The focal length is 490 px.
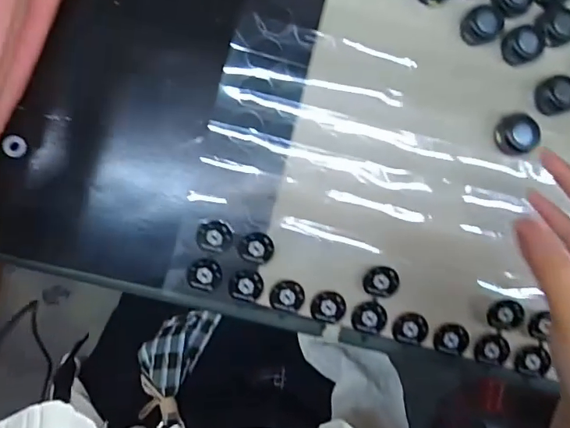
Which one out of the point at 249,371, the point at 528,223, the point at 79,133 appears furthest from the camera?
the point at 249,371

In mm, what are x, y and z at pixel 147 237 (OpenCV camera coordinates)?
(-94, 16, 335)

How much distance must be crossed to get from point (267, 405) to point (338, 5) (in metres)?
0.33

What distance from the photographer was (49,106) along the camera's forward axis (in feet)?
1.08

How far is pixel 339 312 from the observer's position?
344mm

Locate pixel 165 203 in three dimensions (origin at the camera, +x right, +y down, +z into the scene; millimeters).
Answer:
(-82, -7, 333)

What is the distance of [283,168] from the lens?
0.35 metres

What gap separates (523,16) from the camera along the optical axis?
1.181 feet

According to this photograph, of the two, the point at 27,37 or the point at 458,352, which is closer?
the point at 27,37

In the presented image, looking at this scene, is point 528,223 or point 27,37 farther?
point 27,37

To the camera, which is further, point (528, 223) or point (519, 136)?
point (519, 136)

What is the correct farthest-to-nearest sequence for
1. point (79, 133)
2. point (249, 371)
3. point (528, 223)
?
point (249, 371), point (79, 133), point (528, 223)

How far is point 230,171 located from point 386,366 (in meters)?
0.26

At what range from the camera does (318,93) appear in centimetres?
35.0

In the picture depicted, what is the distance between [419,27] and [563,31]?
0.11 metres

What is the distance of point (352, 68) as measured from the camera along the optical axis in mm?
352

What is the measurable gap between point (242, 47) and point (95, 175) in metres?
0.14

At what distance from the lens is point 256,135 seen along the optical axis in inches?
13.47

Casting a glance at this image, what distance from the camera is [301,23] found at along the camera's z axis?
1.129ft

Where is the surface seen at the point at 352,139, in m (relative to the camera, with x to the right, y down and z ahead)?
(0.048, -0.053, 0.347)

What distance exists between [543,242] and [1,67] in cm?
31.5

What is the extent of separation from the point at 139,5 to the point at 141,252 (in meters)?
0.18

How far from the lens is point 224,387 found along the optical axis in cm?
46.1
